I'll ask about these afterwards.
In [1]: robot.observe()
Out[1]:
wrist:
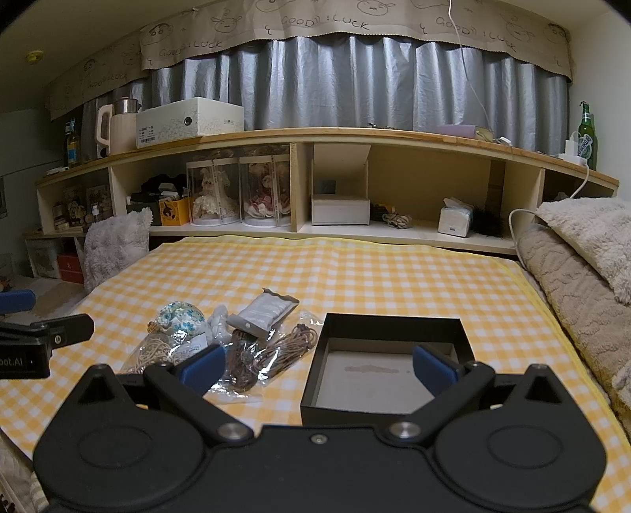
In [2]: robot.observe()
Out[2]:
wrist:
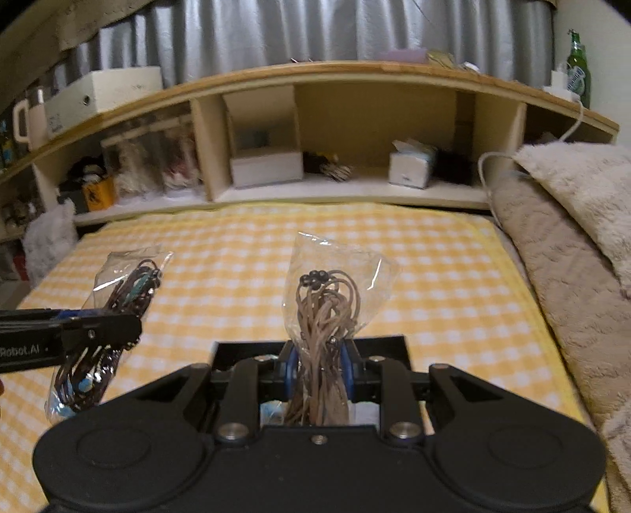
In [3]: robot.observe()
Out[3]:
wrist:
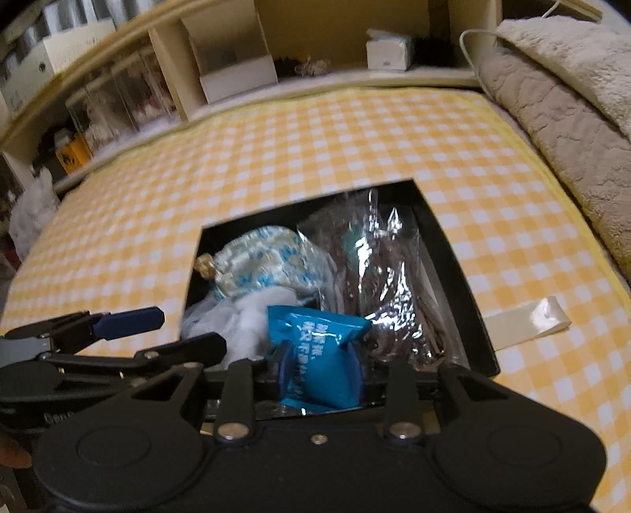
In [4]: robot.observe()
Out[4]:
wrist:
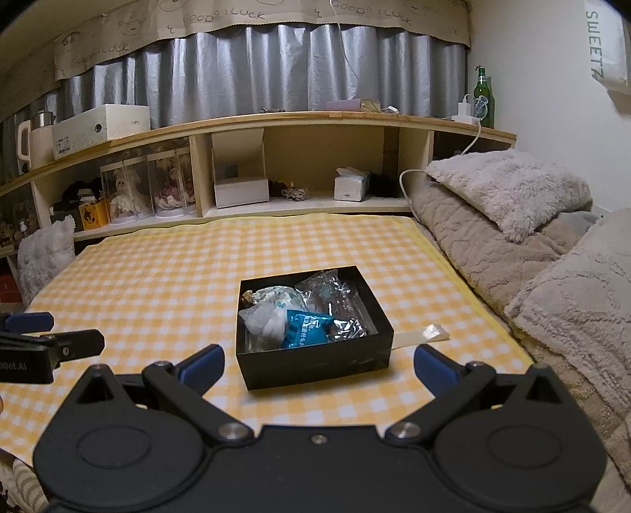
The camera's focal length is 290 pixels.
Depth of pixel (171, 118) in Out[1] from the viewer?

682 millimeters

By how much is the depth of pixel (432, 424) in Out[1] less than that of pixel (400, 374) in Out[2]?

27 millimeters

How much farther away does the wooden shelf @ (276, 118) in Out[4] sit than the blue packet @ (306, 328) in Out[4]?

326 millimeters

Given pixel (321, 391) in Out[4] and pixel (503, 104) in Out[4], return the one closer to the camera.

pixel (321, 391) in Out[4]

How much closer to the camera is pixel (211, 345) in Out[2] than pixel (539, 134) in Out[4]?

304 millimeters

